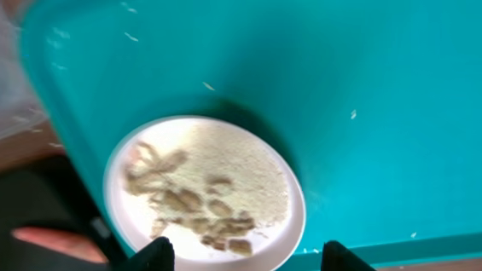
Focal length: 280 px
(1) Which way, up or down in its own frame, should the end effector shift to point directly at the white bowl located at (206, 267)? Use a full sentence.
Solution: For pointing at the white bowl located at (206, 267), the required vertical shift in the gripper's own frame is down.
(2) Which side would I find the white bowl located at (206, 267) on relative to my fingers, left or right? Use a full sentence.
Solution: To line up with the white bowl located at (206, 267), the gripper must shift left.
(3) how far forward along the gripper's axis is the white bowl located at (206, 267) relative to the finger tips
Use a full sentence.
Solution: Along where the gripper points, the separation between its tips and the white bowl located at (206, 267) is 14.5 centimetres.
